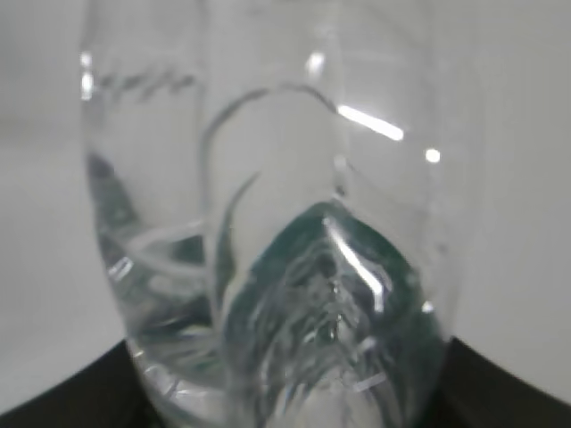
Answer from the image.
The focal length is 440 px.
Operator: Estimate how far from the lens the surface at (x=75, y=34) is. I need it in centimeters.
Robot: 24.9
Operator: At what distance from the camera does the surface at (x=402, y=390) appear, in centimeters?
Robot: 8.6
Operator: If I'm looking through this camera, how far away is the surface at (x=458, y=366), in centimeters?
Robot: 7.5
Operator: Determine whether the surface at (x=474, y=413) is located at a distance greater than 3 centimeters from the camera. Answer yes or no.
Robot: Yes.
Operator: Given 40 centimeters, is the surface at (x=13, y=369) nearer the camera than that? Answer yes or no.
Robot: Yes.
